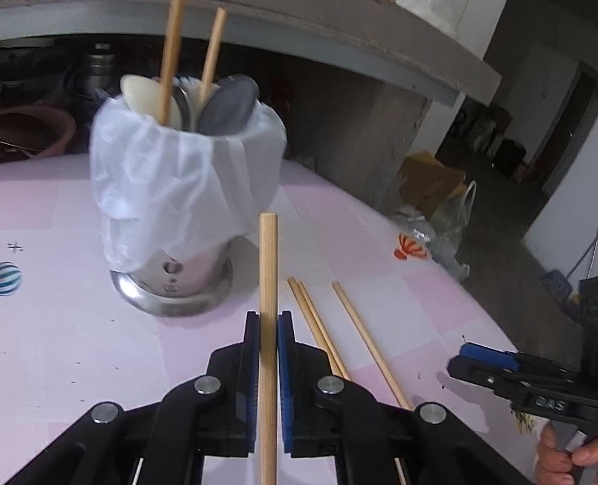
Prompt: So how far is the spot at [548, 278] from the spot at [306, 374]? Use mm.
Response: around 2510 millimeters

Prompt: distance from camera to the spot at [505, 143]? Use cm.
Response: around 374.8 centimeters

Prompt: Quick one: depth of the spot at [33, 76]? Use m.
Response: around 0.469 meters

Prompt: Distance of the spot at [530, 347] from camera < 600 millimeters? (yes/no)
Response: no

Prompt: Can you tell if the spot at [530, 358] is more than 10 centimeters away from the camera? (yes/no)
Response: yes

